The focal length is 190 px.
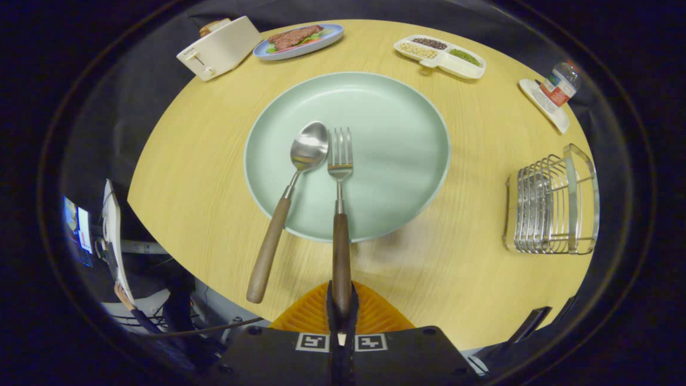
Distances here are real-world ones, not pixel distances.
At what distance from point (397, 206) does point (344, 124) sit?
113 mm

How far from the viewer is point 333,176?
17.3 cm

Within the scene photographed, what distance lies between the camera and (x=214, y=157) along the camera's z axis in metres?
0.218

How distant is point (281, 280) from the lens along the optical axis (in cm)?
16.3

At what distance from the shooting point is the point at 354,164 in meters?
0.180

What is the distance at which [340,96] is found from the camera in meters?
0.201

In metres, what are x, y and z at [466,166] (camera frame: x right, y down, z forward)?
(0.129, -0.033, 0.168)

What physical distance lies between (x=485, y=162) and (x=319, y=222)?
0.192m

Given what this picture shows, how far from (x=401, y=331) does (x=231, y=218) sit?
8.07 inches

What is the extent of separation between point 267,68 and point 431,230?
1.328ft

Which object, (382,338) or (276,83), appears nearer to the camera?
(382,338)

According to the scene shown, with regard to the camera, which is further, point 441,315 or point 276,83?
point 276,83

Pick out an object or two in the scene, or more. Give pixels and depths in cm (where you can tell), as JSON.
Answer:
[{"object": "white dish", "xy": [560, 121]}, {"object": "white divided tray", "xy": [441, 55]}, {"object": "cream toaster", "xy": [219, 47]}, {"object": "wire cutlery holder", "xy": [550, 202]}, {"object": "pale green plate", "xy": [390, 137], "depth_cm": 18.1}, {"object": "spoon", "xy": [309, 147], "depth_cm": 18.1}]

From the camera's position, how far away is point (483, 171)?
0.537 feet

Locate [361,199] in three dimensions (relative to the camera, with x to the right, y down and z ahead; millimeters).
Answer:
(16, 7, 169)

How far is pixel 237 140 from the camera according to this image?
0.719 feet

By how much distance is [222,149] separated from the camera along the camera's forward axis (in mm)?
220

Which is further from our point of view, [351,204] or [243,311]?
[243,311]
